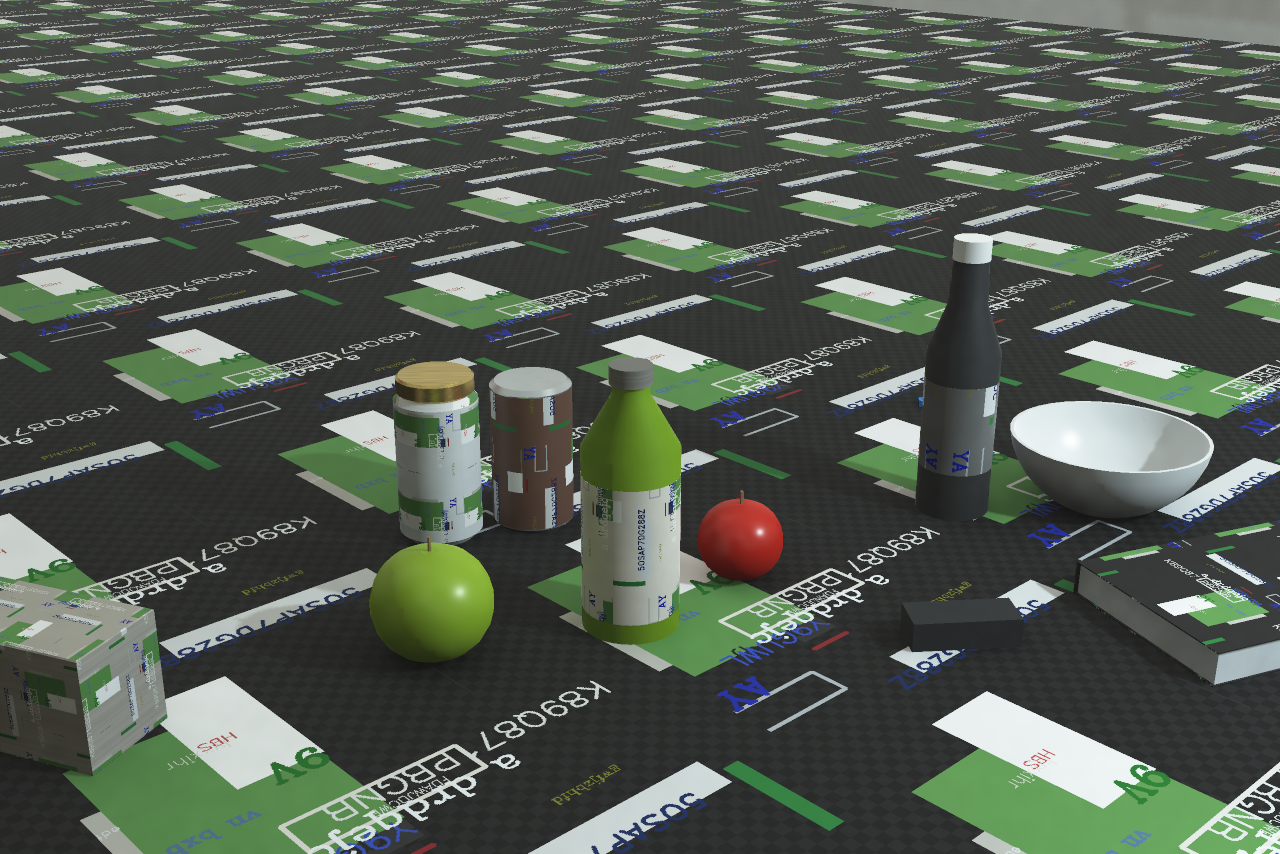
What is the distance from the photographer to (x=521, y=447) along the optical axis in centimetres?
120.2

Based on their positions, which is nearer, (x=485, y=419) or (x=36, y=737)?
(x=36, y=737)

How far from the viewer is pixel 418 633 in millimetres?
1001

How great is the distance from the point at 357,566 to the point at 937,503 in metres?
0.471

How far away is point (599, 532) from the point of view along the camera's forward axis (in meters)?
1.040

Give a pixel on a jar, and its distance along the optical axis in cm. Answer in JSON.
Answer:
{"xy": [438, 452], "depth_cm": 117.4}

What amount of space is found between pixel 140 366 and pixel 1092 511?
97.9 cm

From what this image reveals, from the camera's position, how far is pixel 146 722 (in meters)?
0.953

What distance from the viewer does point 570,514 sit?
124.5 cm

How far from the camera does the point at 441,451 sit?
1.174 metres

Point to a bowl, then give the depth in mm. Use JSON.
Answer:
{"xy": [1109, 449], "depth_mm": 1343}

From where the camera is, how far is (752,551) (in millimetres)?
1123

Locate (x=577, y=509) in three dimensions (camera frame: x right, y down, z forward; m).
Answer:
(-0.052, 0.069, 1.277)

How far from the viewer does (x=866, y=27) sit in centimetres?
448.1

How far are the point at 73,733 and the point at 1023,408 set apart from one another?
0.953m

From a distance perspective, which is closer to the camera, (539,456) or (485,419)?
(539,456)

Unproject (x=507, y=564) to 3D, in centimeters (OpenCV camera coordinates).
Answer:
(-10.2, 10.6, 118.0)

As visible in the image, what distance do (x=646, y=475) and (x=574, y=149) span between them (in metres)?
1.799

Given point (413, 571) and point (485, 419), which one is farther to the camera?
point (485, 419)
